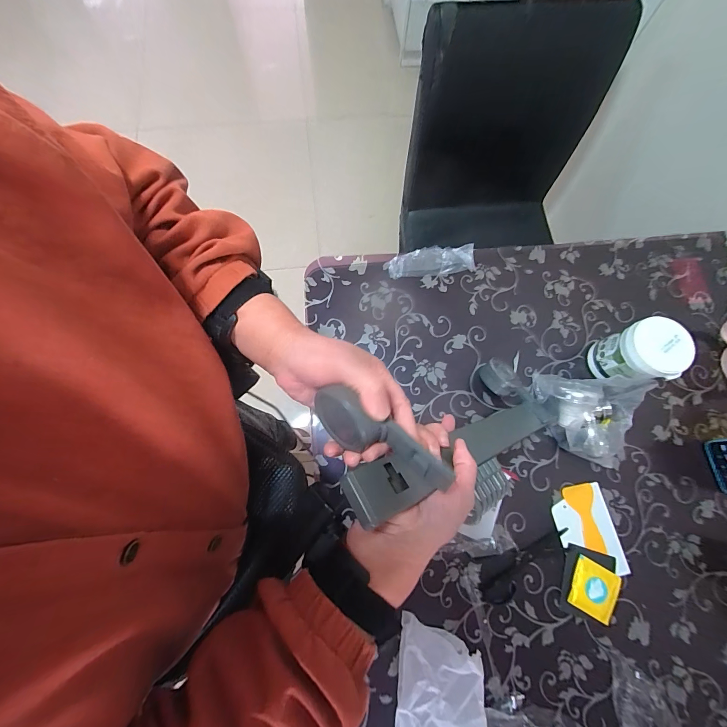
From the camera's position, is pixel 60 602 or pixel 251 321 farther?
pixel 251 321

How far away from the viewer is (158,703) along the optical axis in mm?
197

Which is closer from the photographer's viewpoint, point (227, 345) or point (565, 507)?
point (227, 345)

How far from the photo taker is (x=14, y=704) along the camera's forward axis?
0.12 m

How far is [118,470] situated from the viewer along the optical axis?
0.628ft

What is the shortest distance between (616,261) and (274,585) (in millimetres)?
733

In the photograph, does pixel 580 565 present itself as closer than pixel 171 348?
No

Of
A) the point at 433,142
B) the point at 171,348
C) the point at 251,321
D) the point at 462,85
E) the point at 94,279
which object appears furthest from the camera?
the point at 433,142

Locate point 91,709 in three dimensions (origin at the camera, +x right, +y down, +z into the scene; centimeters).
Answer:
(-12.4, 15.7, 15.1)

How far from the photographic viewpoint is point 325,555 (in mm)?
246

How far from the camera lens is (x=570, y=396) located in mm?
479

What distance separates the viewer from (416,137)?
0.82 m

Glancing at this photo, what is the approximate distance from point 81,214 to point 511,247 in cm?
61.0

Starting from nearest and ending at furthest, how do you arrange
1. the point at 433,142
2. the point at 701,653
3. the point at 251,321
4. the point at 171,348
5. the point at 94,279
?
the point at 94,279, the point at 171,348, the point at 251,321, the point at 701,653, the point at 433,142

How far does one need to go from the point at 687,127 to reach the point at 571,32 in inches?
16.68

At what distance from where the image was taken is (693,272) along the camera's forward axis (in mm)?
602

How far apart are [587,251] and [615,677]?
642 millimetres

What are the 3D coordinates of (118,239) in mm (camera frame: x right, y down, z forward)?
(-144, -73, 194)

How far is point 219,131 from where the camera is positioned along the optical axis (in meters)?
1.73

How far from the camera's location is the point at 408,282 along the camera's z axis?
57.9cm

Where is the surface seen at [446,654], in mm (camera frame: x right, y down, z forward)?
(99, 347, 395)

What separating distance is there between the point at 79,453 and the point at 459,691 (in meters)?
0.47

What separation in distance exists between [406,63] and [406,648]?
233.9 centimetres
